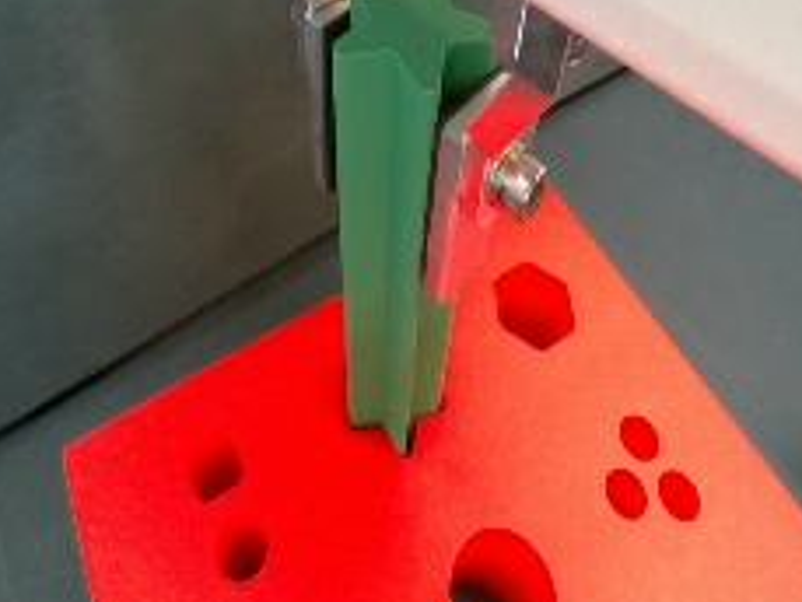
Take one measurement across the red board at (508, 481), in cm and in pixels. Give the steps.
Physical span ≈ 25.8 cm
Edges: (71, 481), (775, 481)
Span in the image = 775 − 71 = 704 px
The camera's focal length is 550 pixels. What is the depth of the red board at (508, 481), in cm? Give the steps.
Depth = focal length × physical span ÷ span in the image = 550 × 25.8 ÷ 704 = 20.2 cm
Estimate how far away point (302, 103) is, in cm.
29.5
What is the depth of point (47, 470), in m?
0.25
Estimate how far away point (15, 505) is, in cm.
23.9
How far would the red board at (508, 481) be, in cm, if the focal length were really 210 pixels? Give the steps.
Depth = focal length × physical span ÷ span in the image = 210 × 25.8 ÷ 704 = 7.7 cm
